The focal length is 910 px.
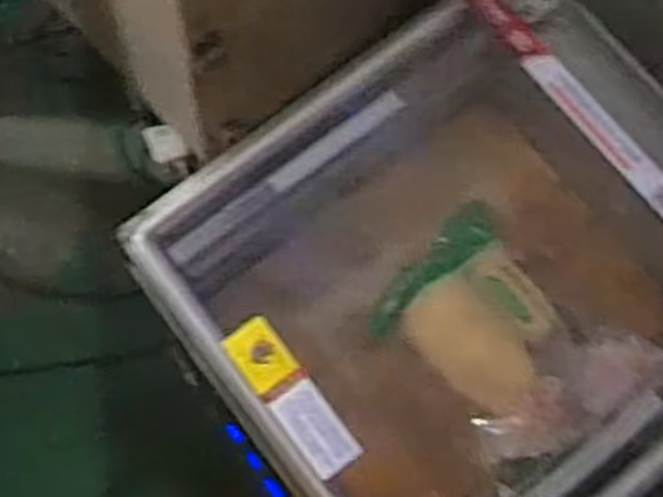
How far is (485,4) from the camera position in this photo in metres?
0.841

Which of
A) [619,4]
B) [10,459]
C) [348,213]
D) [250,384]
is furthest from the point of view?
[10,459]

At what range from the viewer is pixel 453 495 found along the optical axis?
33.12 inches

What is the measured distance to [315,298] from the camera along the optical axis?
2.799 ft

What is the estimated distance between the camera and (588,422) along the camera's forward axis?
805 millimetres

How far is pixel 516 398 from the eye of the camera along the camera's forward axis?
804 millimetres

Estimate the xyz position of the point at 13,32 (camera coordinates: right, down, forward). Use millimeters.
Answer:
(-512, -348, 1424)

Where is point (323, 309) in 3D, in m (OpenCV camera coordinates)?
(-0.008, 0.056, 0.858)

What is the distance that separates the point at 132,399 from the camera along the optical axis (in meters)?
1.397

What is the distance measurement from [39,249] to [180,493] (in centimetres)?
43.9

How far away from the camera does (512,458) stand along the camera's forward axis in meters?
0.792

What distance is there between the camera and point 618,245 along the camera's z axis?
0.873 m

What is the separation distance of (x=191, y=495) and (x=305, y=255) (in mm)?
681

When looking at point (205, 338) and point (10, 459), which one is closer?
point (205, 338)

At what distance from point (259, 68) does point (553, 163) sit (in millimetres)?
446

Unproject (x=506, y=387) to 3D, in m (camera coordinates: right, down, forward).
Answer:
(0.149, 0.118, 0.805)

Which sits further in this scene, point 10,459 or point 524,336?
point 10,459

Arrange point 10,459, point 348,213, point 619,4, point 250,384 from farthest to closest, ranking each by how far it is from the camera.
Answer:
point 10,459 > point 619,4 > point 348,213 > point 250,384

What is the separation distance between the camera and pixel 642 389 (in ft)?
2.649

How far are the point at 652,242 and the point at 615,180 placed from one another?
6.4 centimetres

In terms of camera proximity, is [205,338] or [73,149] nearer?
[205,338]

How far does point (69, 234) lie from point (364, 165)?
2.473ft

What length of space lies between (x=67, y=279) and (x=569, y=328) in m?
0.849
